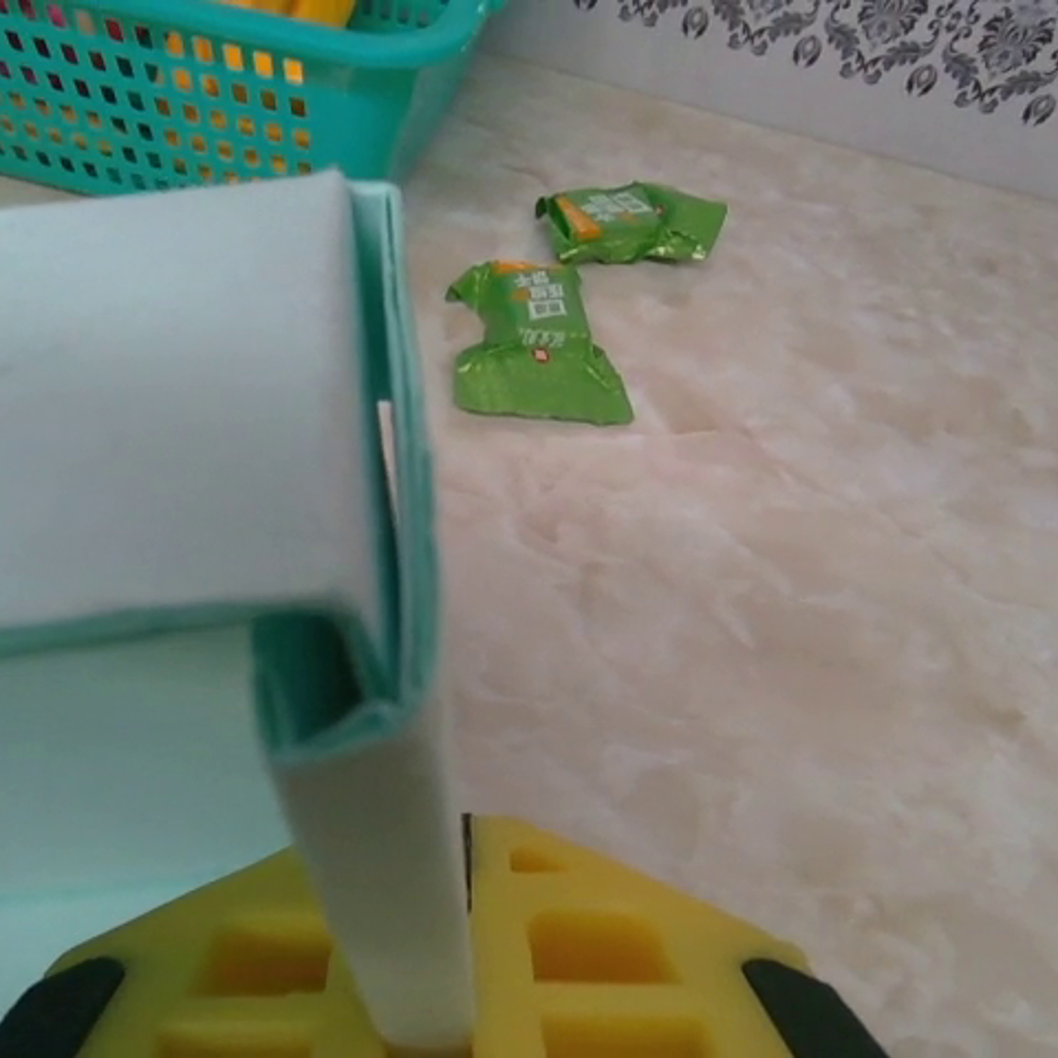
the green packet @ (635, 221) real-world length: 7.7 centimeters
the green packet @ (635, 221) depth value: 37.3 centimeters
